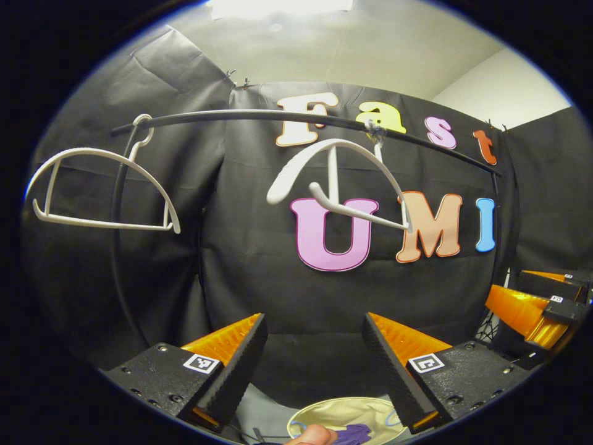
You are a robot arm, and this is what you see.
What's the 3D distance the surface at [395, 147] to the surface at [267, 360], in cm? Number only.
113.3
How far back from the lens is the surface at [298, 259], in cm? Number only.
67.3
Depth of the surface at [395, 147] from the viewer, in cm? Number only.
67.8
Depth reading at the surface at [300, 314], in cm? Number only.
64.3
What depth does the camera see the surface at [267, 360] at, in cm? Number only.
62.9
So how far away from us is the surface at [391, 311] in this picture, in cm? Number only.
62.4
Checking: how far is the surface at [252, 313] from my camera right now, in cm? Number only.
64.0
